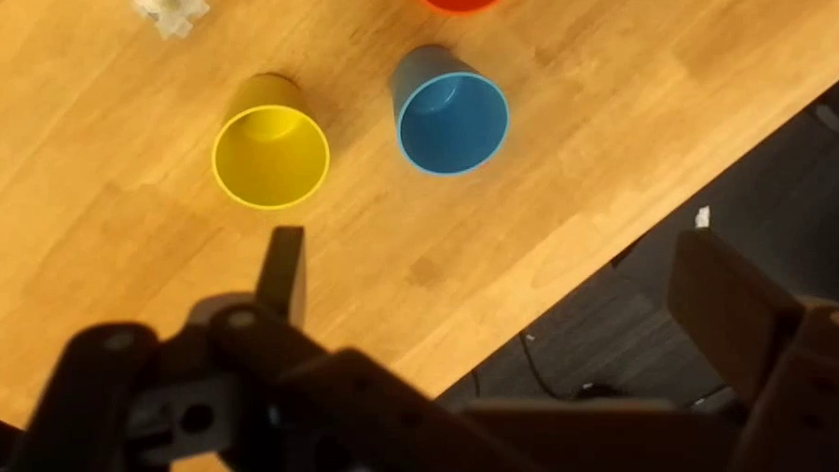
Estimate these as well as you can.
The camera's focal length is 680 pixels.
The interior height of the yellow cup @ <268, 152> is 8 cm.
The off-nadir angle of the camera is 37°.
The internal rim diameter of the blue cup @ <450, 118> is 7 cm.
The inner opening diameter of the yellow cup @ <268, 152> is 7 cm.
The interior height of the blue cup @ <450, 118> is 8 cm.
